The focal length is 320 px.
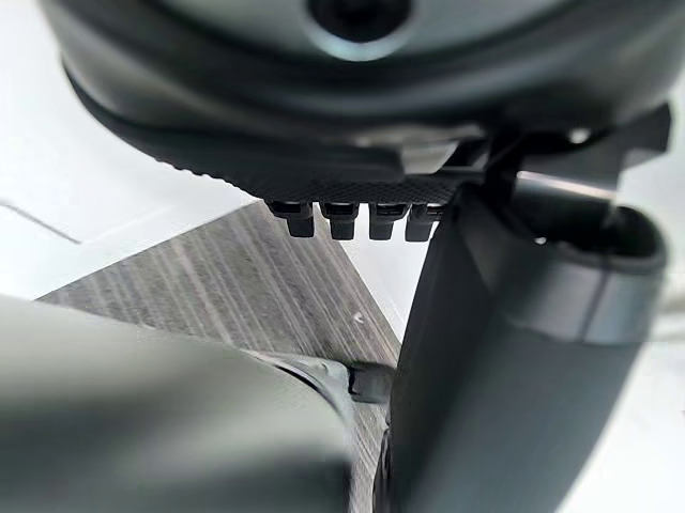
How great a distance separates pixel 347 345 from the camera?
60.8 centimetres

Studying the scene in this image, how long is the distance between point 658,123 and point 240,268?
25.04 inches

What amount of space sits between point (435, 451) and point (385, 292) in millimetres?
495

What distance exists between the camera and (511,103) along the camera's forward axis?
0.047 m

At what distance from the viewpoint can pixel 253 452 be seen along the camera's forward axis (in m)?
0.075

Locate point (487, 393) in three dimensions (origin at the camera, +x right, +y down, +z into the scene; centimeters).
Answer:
(2.1, 1.9, 5.1)

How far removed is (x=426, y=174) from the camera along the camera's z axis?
61 mm

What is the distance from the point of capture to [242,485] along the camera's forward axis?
6.6 centimetres

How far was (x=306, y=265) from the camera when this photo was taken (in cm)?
63.5

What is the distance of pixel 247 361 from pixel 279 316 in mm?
512

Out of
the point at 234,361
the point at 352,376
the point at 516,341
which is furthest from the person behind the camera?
the point at 352,376

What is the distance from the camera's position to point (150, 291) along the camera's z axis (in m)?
0.597

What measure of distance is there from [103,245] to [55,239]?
71 millimetres

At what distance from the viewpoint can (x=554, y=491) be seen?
0.055 metres

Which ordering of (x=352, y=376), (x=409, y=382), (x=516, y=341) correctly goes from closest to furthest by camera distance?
1. (x=516, y=341)
2. (x=409, y=382)
3. (x=352, y=376)

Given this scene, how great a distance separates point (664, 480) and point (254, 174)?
0.353 m

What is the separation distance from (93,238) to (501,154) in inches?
25.45

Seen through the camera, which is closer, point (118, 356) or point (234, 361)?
point (118, 356)

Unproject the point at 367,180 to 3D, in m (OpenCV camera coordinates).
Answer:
(0.002, -0.018, 0.062)

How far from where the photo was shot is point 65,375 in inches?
2.49

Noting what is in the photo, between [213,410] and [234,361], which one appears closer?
[213,410]

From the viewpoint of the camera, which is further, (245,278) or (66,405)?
(245,278)

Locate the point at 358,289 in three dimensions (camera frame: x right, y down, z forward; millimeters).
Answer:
(2, 32, 633)
